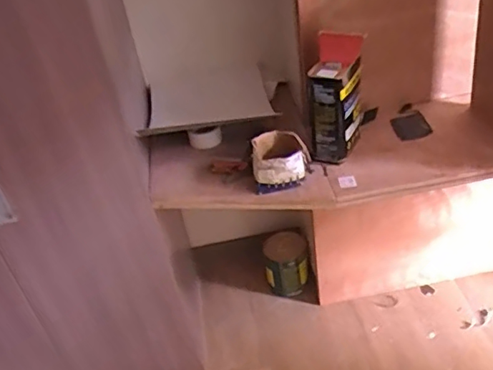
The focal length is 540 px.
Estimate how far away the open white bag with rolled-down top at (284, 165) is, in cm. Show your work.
Edge pixels: (278, 130), (278, 191)
Physical span ≈ 15.4 cm
Span in the image = 191 − 130 = 61 px
Depth = focal length × physical span ÷ span in the image = 540 × 15.4 ÷ 61 = 136.3 cm
